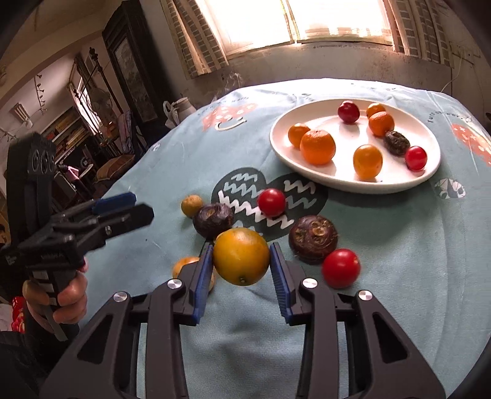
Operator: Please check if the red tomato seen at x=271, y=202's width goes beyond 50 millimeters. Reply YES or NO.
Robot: NO
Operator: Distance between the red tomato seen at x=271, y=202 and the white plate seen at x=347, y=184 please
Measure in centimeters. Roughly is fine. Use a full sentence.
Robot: The red tomato seen at x=271, y=202 and the white plate seen at x=347, y=184 sit about 8 centimeters from each other.
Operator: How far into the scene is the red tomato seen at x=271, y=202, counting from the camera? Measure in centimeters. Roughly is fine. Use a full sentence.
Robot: The camera sees the red tomato seen at x=271, y=202 at a depth of 19 centimeters.
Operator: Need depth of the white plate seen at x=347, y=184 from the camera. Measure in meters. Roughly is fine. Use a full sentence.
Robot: From the viewpoint of this photo, the white plate seen at x=347, y=184 is 0.15 meters away.
